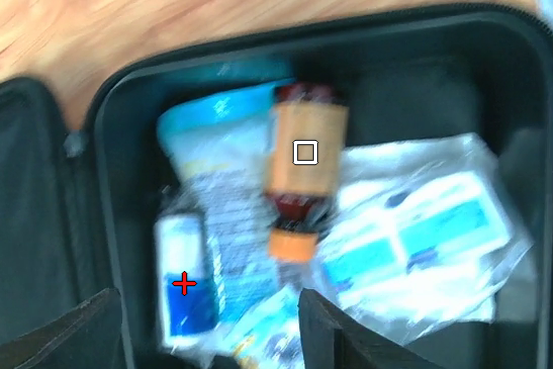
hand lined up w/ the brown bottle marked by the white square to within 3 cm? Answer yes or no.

no

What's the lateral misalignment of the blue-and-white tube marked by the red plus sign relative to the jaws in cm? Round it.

2 cm to the left

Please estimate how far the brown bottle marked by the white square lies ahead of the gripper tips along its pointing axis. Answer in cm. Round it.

about 11 cm

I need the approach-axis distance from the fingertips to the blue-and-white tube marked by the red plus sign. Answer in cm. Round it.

about 7 cm

